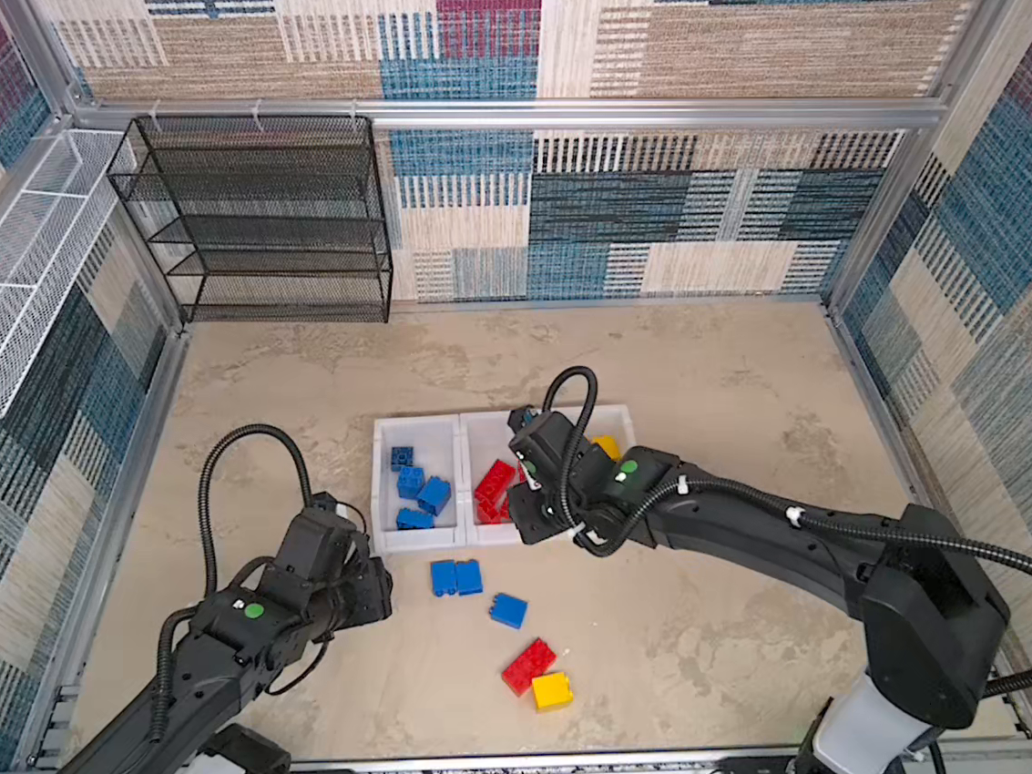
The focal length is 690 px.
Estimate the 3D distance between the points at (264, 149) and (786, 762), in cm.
104.2
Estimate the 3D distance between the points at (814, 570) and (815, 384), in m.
0.705
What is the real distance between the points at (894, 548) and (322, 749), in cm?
64.2
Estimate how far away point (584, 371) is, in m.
0.722
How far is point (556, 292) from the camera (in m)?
1.264
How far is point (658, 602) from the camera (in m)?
0.888
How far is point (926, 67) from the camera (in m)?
0.940
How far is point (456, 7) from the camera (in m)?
0.864
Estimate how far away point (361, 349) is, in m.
1.172
